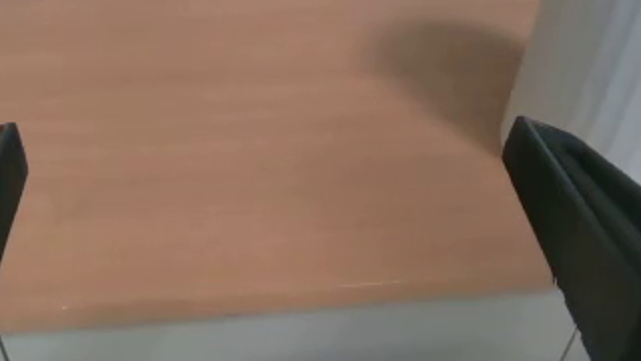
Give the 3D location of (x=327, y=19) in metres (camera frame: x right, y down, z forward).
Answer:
(0.004, -0.170, 0.690)

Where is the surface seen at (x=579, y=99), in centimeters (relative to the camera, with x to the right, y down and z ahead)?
(16.2, -5.2, 43.9)

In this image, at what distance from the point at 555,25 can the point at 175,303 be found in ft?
0.99

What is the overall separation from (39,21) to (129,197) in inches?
12.35

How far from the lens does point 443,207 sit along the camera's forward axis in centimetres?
46.5

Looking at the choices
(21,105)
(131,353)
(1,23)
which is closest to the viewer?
(131,353)

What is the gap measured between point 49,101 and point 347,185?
265 mm

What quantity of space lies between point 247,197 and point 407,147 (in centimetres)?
13.9

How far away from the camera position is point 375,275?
40.8 cm

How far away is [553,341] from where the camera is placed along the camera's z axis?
0.50 m

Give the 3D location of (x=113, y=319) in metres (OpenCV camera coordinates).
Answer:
(-0.122, 0.082, 0.364)

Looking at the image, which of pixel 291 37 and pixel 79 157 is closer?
pixel 79 157

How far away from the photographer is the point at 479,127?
547 mm

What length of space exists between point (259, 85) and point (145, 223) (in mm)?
197

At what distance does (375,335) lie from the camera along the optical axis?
440 mm

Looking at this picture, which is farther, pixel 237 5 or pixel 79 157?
pixel 237 5

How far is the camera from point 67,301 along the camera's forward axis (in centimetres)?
36.3

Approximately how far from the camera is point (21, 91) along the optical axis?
53.2 cm

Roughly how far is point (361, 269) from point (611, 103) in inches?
7.30

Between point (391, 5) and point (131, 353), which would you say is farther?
point (391, 5)

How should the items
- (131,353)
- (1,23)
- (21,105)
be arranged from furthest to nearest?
(1,23) > (21,105) > (131,353)

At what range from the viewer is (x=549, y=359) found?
0.51 meters

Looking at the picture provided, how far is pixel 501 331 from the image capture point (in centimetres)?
47.0
